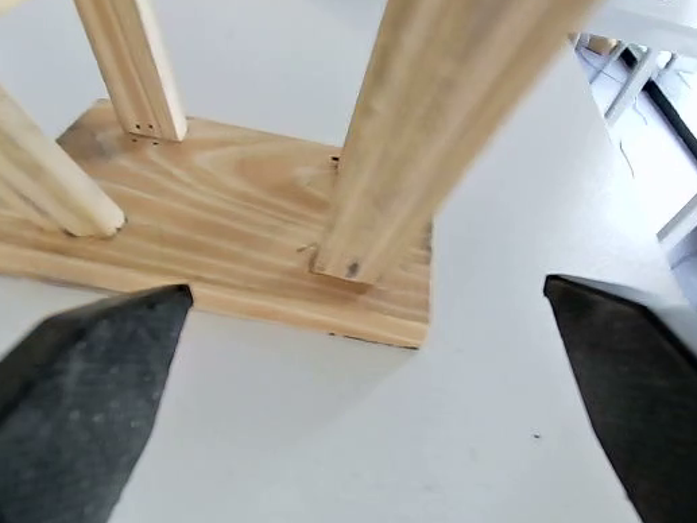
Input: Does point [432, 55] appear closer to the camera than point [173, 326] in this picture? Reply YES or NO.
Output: NO
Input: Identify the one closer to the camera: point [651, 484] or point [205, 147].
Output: point [651, 484]
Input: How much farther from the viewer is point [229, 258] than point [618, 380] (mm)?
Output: 128
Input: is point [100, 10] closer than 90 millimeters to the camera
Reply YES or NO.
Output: NO
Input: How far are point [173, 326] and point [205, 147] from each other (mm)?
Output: 183
